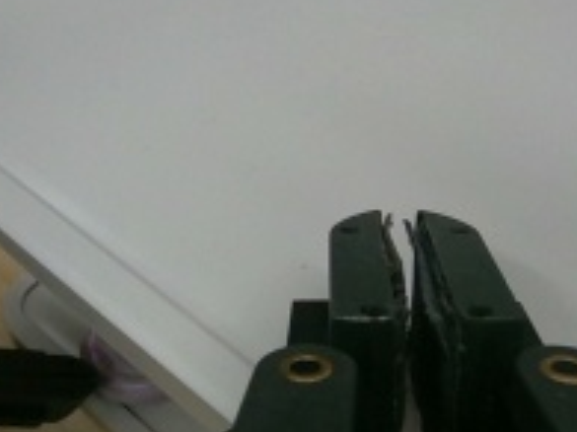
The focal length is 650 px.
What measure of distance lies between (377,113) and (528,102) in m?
0.04

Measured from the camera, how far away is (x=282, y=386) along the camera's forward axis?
0.07 meters

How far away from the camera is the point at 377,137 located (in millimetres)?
142

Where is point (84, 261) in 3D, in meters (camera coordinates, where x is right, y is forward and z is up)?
(-0.037, 0.123, -0.009)

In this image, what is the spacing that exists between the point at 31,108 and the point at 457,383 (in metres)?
0.12

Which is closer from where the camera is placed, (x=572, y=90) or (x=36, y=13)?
(x=572, y=90)

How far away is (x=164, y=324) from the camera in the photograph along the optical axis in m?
0.11

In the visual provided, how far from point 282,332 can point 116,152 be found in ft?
0.20

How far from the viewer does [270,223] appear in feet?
0.42

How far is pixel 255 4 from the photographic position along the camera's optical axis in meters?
0.18

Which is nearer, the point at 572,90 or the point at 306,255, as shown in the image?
the point at 306,255

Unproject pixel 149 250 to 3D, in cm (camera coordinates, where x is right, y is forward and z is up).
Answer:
(-2.6, 12.6, -0.7)

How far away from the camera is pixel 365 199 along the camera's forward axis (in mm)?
123

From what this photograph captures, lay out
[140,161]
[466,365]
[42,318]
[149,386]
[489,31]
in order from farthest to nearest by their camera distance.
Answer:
1. [42,318]
2. [149,386]
3. [489,31]
4. [140,161]
5. [466,365]

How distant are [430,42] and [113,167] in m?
0.08

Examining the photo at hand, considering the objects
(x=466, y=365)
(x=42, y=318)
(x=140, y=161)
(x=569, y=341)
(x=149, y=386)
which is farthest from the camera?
(x=42, y=318)

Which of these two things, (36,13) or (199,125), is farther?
(36,13)

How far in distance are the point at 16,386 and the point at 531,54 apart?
0.670ft

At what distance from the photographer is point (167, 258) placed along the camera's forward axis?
0.408 ft

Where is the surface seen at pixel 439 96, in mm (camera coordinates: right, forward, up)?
(36, 149, 28)

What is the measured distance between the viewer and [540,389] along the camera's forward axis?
61mm

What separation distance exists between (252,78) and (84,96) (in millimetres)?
40

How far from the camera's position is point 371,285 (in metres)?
0.08
